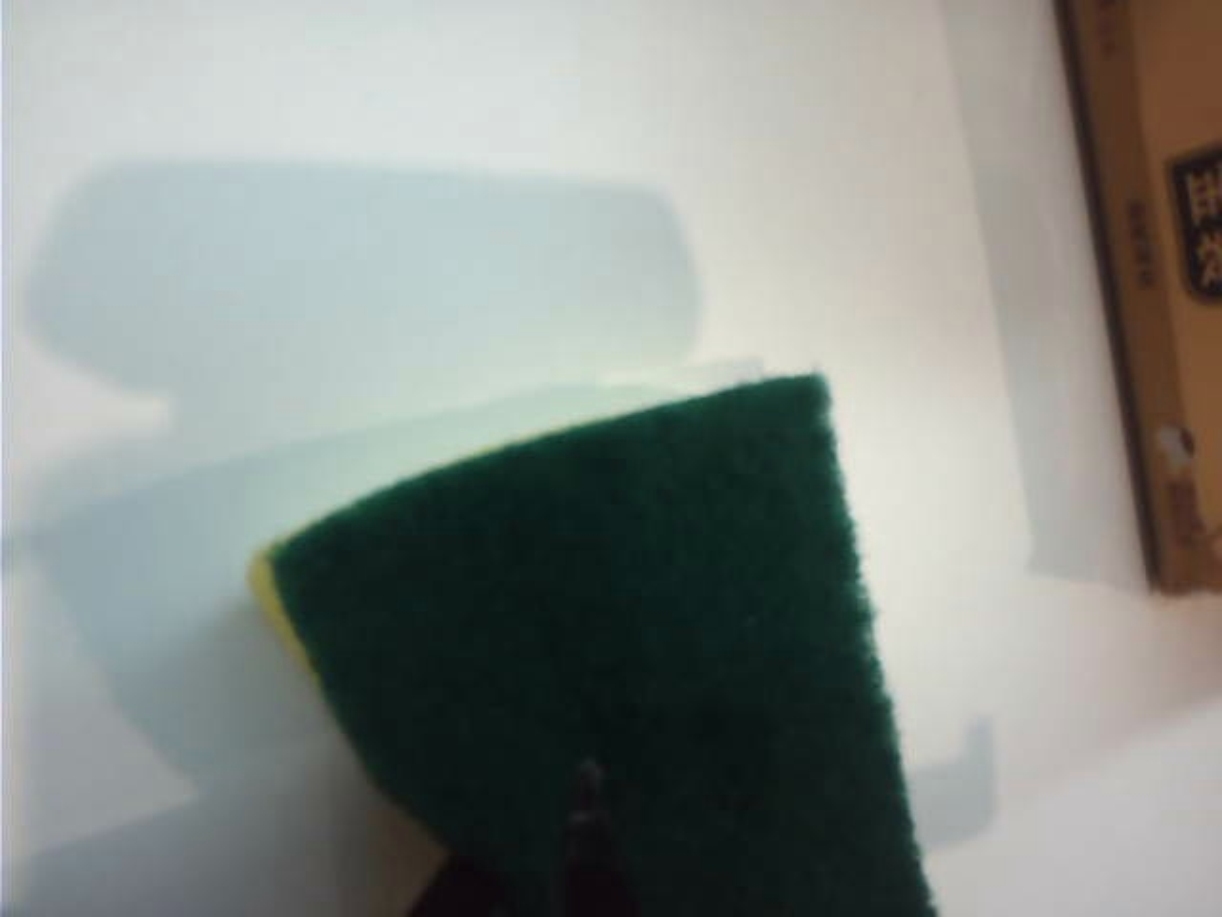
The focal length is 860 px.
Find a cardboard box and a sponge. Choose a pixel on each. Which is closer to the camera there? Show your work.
Cardboard box: pixel (1142, 58), depth ≈ 15.3 cm
Sponge: pixel (631, 593), depth ≈ 9.6 cm
Depths: 9.6 < 15.3
Answer: sponge
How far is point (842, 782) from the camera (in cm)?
10.5
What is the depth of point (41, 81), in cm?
9.9
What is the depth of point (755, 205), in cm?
13.9
